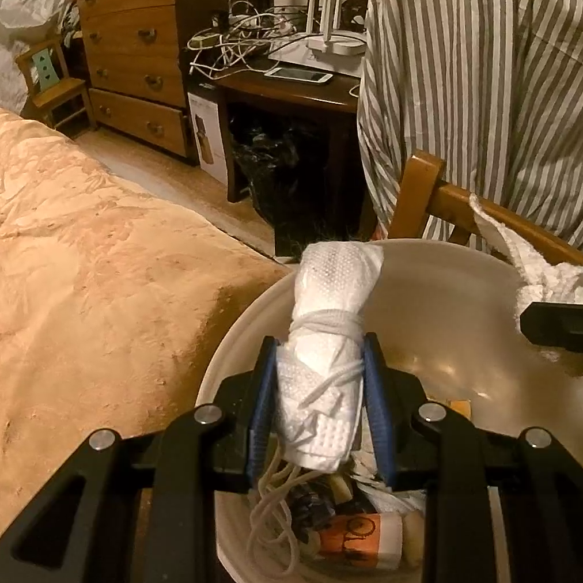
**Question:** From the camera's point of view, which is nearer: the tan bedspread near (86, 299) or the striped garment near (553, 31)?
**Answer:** the tan bedspread

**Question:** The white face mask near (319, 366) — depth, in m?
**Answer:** 0.102 metres

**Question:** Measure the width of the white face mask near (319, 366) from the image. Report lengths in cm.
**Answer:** 2.6 centimetres

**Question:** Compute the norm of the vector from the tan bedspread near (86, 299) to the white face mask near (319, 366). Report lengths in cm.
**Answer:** 21.3 centimetres

